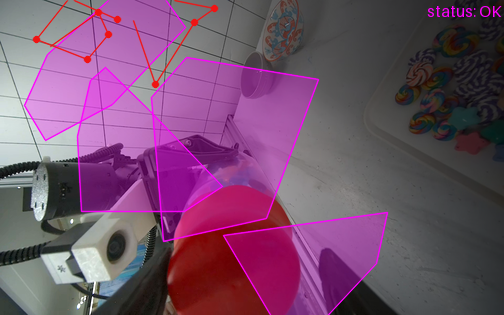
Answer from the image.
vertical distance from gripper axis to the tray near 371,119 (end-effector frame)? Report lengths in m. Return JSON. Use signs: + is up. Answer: {"up_m": 0.012}
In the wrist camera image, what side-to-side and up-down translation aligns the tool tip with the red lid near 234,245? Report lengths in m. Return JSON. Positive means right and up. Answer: {"right_m": -0.005, "up_m": 0.023}
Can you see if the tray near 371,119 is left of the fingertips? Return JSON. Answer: {"answer": false}
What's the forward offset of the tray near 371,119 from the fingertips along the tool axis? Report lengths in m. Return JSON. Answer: {"answer_m": 0.216}
